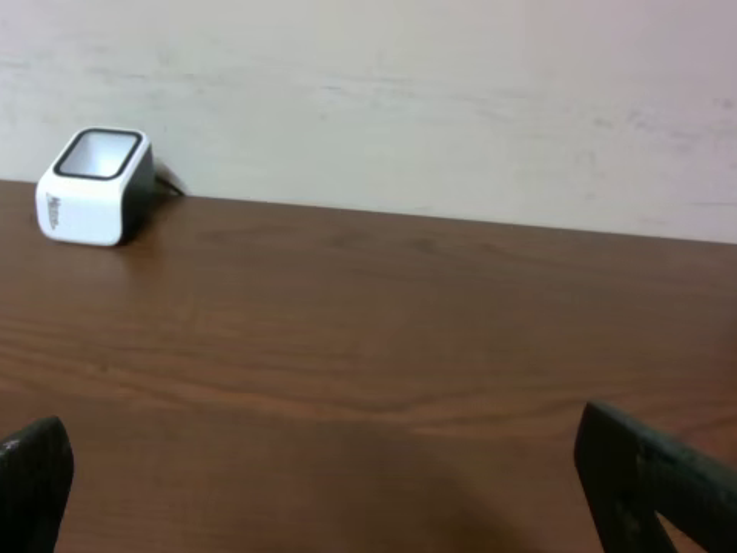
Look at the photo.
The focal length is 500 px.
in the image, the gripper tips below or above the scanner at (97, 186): Below
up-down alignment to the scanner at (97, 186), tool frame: Down: 2 inches
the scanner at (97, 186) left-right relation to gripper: Left
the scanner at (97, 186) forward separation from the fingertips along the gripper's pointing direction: 15 inches
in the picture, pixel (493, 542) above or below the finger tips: Below
